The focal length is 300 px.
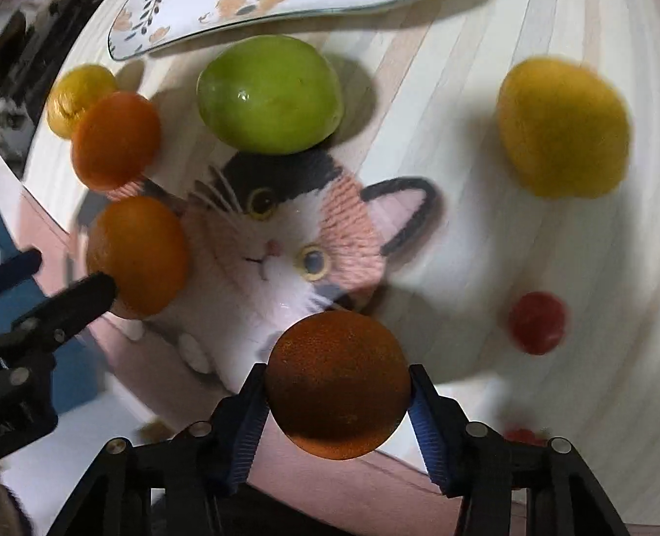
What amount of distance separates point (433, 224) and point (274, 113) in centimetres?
7.6

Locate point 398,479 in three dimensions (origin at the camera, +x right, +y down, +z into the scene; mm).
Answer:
(37, 113, 131)

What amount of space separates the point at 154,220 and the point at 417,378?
13.1 centimetres

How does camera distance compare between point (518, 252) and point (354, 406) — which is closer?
point (354, 406)

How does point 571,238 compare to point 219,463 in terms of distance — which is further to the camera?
point 571,238

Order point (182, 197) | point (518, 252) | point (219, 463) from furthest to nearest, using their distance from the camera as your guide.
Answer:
point (182, 197), point (518, 252), point (219, 463)

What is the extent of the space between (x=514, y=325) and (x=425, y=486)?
4.03 inches

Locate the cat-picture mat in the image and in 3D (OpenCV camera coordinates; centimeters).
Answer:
[281,235], at (-2.3, -1.5, 13.9)

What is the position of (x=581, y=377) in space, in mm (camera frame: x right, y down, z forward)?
(124, 51, 103)

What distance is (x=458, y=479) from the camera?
5.6cm

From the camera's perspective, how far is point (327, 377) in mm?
88

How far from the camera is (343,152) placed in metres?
0.129

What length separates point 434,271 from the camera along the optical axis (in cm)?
12.2

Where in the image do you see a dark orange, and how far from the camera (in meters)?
(336,384), 0.087 meters

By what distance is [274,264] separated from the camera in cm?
14.1

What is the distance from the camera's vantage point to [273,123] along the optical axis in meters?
0.096

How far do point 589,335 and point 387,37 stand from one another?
0.577 feet

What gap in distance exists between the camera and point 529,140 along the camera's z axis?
7.5cm

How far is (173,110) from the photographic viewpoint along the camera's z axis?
15.4cm
